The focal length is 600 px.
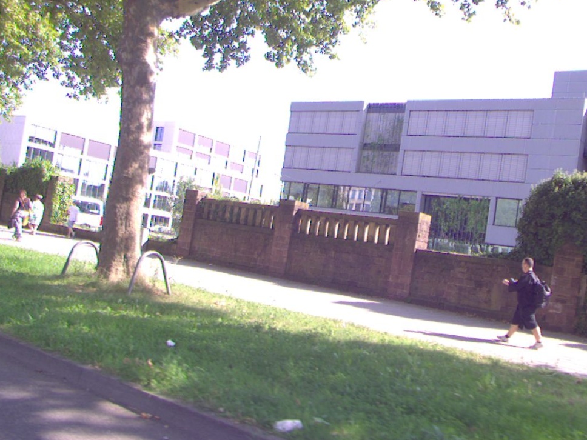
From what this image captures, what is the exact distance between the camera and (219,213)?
2244cm

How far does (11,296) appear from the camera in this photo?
869 centimetres

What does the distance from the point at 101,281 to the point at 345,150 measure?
52.7 meters

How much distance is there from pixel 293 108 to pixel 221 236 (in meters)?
46.8

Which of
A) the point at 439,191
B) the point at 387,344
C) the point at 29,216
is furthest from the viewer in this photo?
the point at 439,191

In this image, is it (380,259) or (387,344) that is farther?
(380,259)

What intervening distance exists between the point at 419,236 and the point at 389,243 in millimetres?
1079

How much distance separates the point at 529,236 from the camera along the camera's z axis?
14.9 meters

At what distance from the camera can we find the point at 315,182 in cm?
6380

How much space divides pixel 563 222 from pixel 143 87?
394 inches

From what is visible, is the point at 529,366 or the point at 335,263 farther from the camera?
the point at 335,263

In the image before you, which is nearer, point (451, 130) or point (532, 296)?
point (532, 296)

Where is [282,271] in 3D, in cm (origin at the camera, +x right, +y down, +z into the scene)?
(-31, 161, 1987)

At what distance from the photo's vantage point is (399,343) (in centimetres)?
899

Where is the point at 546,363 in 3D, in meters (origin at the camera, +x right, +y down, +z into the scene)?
(4.07, 2.23, 9.10)

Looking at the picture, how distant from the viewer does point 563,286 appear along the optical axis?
13949mm

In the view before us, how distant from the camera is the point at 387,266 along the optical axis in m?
17.4

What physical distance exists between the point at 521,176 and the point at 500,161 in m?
2.40

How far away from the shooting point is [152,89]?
36.1ft

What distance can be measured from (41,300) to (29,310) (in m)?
1.14

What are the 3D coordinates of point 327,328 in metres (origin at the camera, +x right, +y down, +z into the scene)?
(0.54, 1.61, 9.24)

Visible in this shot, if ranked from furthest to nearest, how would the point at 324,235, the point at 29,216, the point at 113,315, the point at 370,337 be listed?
the point at 29,216 > the point at 324,235 > the point at 370,337 > the point at 113,315

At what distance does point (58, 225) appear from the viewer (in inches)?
1126
